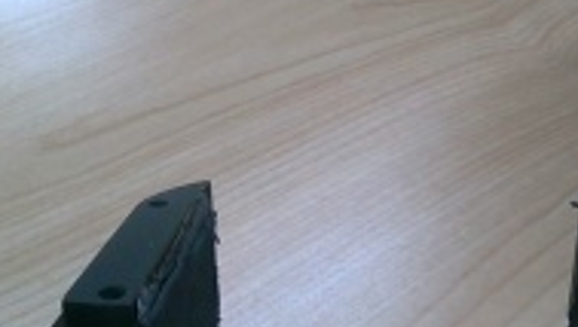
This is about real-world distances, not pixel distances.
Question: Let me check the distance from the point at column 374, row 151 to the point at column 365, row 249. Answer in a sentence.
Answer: The estimated distance from the point at column 365, row 249 to the point at column 374, row 151 is 3.5 cm.

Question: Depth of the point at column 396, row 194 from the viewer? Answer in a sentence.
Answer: The range from the camera to the point at column 396, row 194 is 19.5 cm.

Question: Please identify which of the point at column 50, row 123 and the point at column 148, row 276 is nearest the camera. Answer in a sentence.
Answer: For the point at column 50, row 123 versus the point at column 148, row 276, closer to the camera is the point at column 148, row 276.

